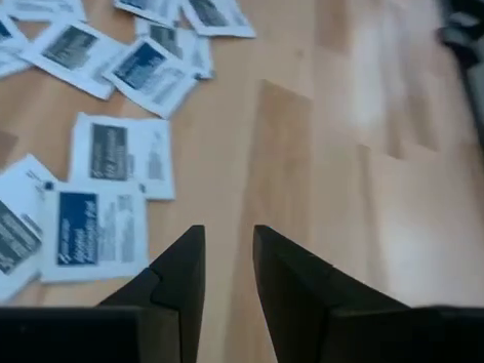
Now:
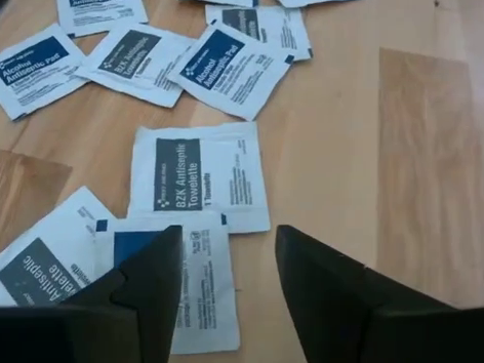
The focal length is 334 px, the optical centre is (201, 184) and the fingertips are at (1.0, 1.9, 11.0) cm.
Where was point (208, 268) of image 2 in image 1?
[130, 221]
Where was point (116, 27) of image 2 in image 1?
[57, 19]
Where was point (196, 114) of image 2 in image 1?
[124, 108]
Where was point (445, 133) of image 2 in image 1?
[291, 145]
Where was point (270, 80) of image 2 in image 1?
[181, 90]
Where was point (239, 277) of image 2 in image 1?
[151, 228]
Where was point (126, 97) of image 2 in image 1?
[66, 85]
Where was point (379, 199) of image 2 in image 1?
[246, 185]
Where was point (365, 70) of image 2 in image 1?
[248, 93]
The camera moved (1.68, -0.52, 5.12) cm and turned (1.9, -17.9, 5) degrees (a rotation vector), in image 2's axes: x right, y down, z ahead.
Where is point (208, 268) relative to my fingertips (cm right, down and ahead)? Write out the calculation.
Match in image 1: (130, 221)
Lens distortion: small
Without the rotation = (130, 221) rotated by (-1.9, 17.9, -5) degrees = (239, 233)
Shift in y = 233 - 268 = -35 px
Pixels from centre = 233 - 184 = 49 px
Depth = (focal length * move down - pixels from centre * move ahead) / shift = (334 * (-0.52) - 49 * 5.12) / (-35) = (-173.68 - 250.88) / (-35) = -424.56 / (-35) = 12.1 cm
Right of the camera = (x - centre x) * depth / focal length = (208 - 201) * 12.1 / 334 = 0.3 cm
Down from the camera = (y - centre y) * depth / focal length = (268 - 184) * 12.1 / 334 = 3.0 cm
From the fingertips = (right, down, depth) - fingertips = (0.3, 3.0, 12.1) - (1.0, 1.9, 11.0) = (-0.7, 1.1, 1.1) cm
If I closed now, would that point be between the fingertips? maybe
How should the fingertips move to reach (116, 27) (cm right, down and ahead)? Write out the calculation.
Match in image 1: (57, 19)
Lens distortion: small
Without the rotation = (57, 19) rotated by (-1.9, 17.9, -5) degrees = (159, 53)
Shift in x = 159 - 116 = 43 px
Pixels from centre = 159 - 201 = -42 px
Depth = (focal length * move right - pixels from centre * move ahead) / shift = (334 * 1.68 - (-42) * 5.12) / 43 = (561.12 - (-215.04)) / 43 = 776.16 / 43 = 18.1 cm
Right of the camera = (x - centre x) * depth / focal length = (116 - 201) * 18.1 / 334 = -4.6 cm
Down from the camera = (y - centre y) * depth / focal length = (27 - 184) * 18.1 / 334 = -8.5 cm
From the fingertips = (right, down, depth) - fingertips = (-4.6, -8.5, 18.1) - (1.0, 1.9, 11.0) = (-5.6, -10.4, 7.1) cm
If I closed now, would that point be between the fingertips? no
